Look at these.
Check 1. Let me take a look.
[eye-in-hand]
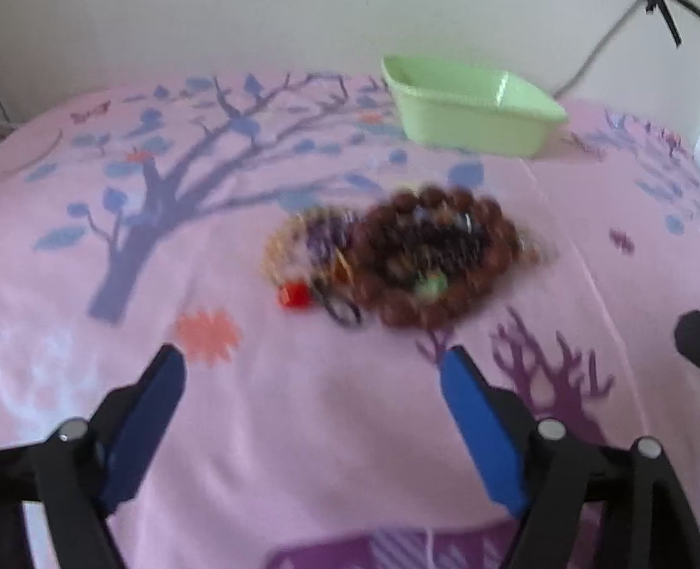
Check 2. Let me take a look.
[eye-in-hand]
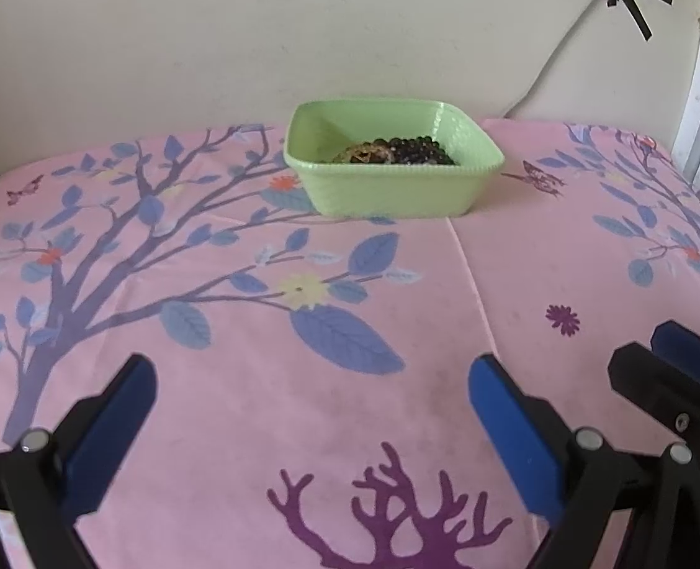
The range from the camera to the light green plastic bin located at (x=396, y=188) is twenty-seven centimetres.
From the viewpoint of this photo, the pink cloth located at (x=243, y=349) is twenty-one centimetres away.
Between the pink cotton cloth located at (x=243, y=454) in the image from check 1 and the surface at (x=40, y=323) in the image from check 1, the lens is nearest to the pink cotton cloth located at (x=243, y=454) in the image from check 1.
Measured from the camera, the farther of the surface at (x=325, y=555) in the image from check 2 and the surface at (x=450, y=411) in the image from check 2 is the surface at (x=450, y=411) in the image from check 2.
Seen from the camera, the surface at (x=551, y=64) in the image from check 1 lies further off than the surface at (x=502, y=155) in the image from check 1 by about ten centimetres.
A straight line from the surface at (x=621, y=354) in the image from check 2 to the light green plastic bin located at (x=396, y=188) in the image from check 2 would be twenty centimetres long.
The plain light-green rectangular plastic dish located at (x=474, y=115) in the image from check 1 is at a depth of twenty-eight centimetres.
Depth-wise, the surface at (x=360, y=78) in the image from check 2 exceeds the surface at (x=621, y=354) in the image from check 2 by twenty-nine centimetres.
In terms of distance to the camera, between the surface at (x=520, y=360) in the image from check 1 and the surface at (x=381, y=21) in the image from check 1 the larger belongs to the surface at (x=381, y=21) in the image from check 1.
